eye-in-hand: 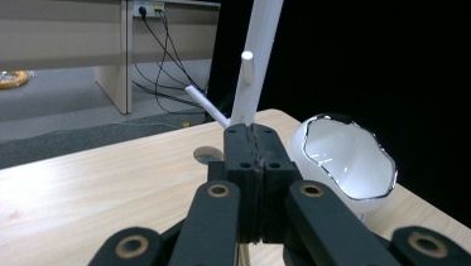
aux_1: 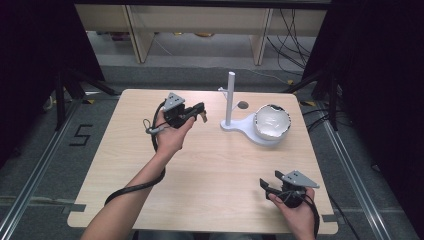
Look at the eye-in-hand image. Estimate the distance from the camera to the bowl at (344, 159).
38.9 cm.
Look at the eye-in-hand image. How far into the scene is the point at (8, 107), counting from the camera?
151.0 cm.
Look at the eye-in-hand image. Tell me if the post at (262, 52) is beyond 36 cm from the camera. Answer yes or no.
No.
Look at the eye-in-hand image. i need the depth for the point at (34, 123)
144.6 cm.
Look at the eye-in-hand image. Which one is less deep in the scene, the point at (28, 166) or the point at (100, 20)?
The point at (28, 166).
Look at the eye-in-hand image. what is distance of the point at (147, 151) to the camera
41.3 cm.
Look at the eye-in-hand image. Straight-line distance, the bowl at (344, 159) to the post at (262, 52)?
25.6 cm.
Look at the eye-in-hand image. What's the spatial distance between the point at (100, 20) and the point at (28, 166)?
118.0 cm.
